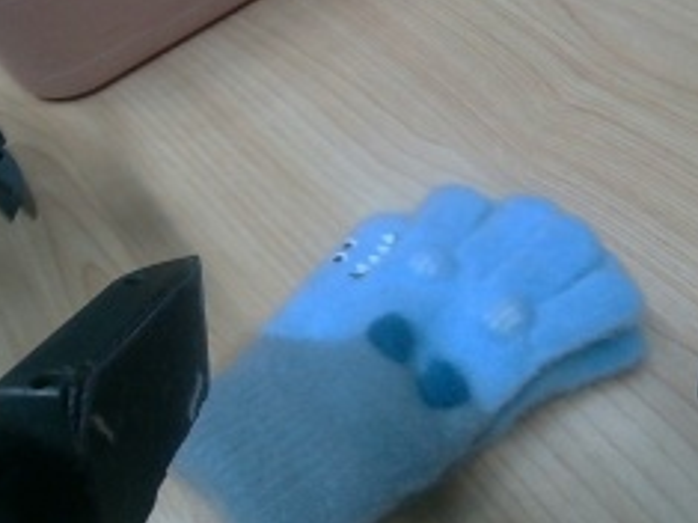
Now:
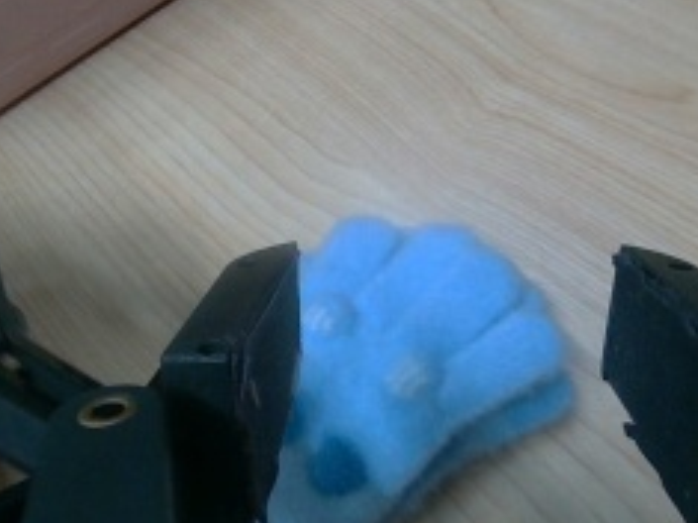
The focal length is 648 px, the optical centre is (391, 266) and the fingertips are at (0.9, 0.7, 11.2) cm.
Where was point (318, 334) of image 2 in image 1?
[424, 276]
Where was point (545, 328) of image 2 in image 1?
[622, 285]
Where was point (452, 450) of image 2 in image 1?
[540, 380]
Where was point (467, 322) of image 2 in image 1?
[555, 276]
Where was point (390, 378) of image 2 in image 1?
[488, 316]
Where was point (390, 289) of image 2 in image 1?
[484, 246]
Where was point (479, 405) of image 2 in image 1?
[566, 343]
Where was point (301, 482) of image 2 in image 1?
[413, 394]
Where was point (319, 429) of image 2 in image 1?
[424, 353]
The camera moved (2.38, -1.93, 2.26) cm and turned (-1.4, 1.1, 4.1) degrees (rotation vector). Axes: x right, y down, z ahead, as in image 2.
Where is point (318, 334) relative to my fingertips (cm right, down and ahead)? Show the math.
Same point in image 1: (424, 276)
Lens distortion: small
Without the rotation = (424, 276) rotated by (1.4, -1.1, -4.1) degrees = (412, 258)
Parallax in x = 412 - 318 = 94 px
Pixels from centre = 412 - 391 = 21 px
Depth = (focal length * move right - pixels from centre * move ahead) / parallax = (648 * 2.38 - 21 * 2.26) / 94 = (1542.24 - 47.46) / 94 = 1494.78 / 94 = 15.9 cm
Right of the camera = (x - centre x) * depth / focal length = (318 - 391) * 15.9 / 648 = -1.8 cm
Down from the camera = (y - centre y) * depth / focal length = (334 - 266) * 15.9 / 648 = 1.7 cm
From the fingertips = (right, down, depth) - fingertips = (-1.8, 1.7, 15.9) - (0.9, 0.7, 11.2) = (-2.7, 1.0, 4.7) cm
Would the fingertips close on that exact spot? no
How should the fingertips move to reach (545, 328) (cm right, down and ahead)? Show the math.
Same point in image 1: (622, 285)
Lens distortion: small
Without the rotation = (622, 285) rotated by (1.4, -1.1, -4.1) degrees = (608, 253)
Parallax in y = 253 - 328 = -75 px
Pixels from centre = 253 - 266 = -13 px
Depth = (focal length * move down - pixels from centre * move ahead) / parallax = (648 * (-1.93) - (-13) * 2.26) / (-75) = (-1250.64 - (-29.38)) / (-75) = -1221.26 / (-75) = 16.3 cm
Right of the camera = (x - centre x) * depth / focal length = (545 - 391) * 16.3 / 648 = 3.9 cm
Down from the camera = (y - centre y) * depth / focal length = (328 - 266) * 16.3 / 648 = 1.6 cm
From the fingertips = (right, down, depth) - fingertips = (3.9, 1.6, 16.3) - (0.9, 0.7, 11.2) = (3.0, 0.9, 5.1) cm
Would the fingertips close on that exact spot? no
